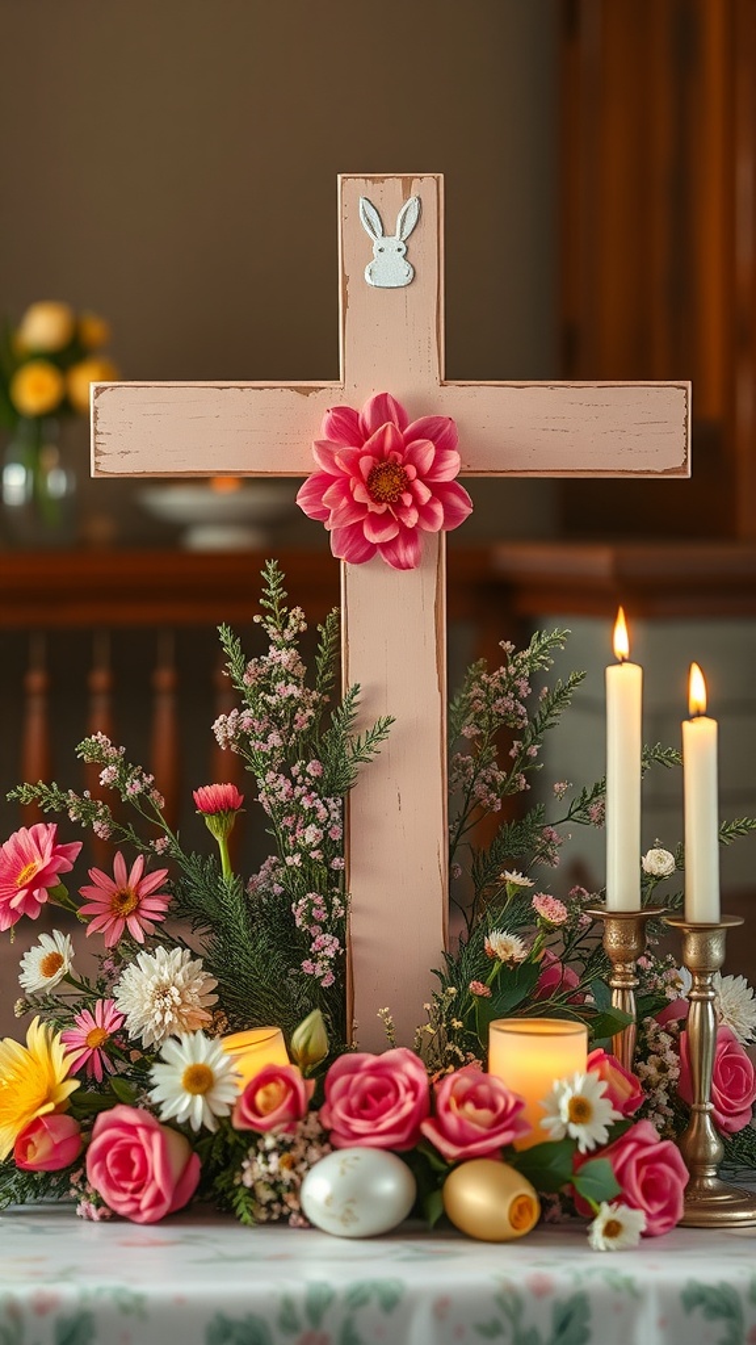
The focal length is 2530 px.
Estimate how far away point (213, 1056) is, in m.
1.300
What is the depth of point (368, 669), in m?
1.464
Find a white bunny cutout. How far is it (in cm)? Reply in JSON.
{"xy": [389, 244], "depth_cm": 148.4}
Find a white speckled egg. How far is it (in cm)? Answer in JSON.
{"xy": [358, 1191], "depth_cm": 127.1}
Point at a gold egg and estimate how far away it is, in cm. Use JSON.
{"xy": [490, 1201], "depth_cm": 126.7}
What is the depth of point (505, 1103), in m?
1.288
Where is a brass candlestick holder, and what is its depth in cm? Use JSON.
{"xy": [625, 966], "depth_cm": 135.2}
